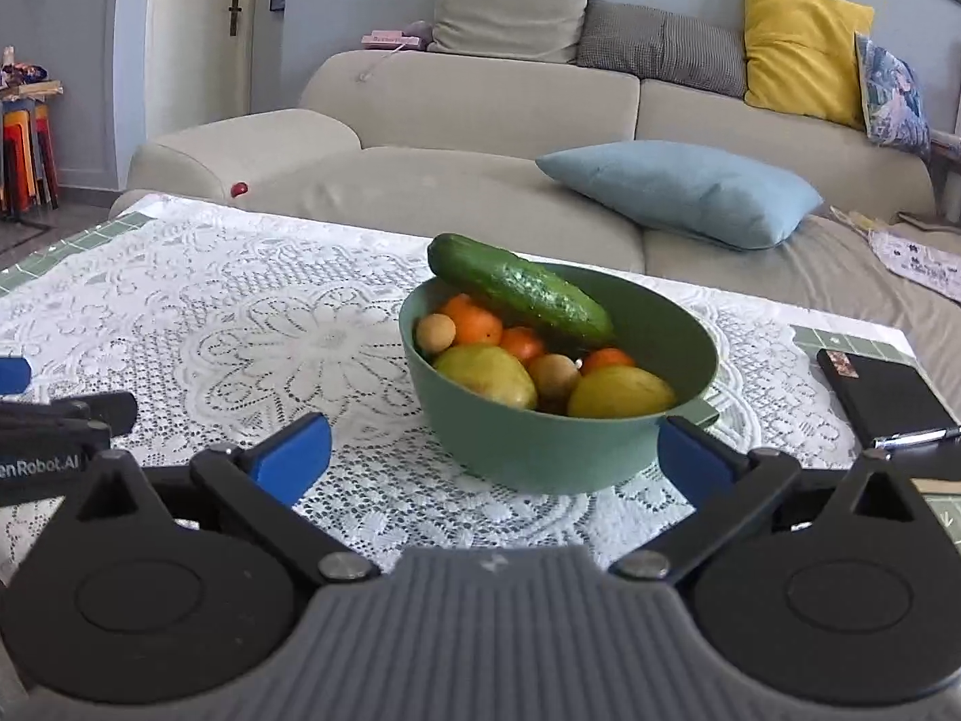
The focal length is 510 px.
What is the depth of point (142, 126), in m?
1.974
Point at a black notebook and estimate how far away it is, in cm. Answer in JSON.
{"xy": [890, 402], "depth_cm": 36.9}
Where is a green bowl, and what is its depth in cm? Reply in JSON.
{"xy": [528, 451], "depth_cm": 24.3}
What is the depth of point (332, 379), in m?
0.368
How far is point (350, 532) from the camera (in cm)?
24.5
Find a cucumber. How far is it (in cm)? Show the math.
Location: (482, 271)
Opposite edges: (511, 311), (533, 263)
Size in the image = √((533 - 511)² + (311 - 263)²) = 53 px
True size ≈ 3.6 cm
Depth = focal length · true size / size in the image = 510 · 3.6 / 53 = 34.6 cm
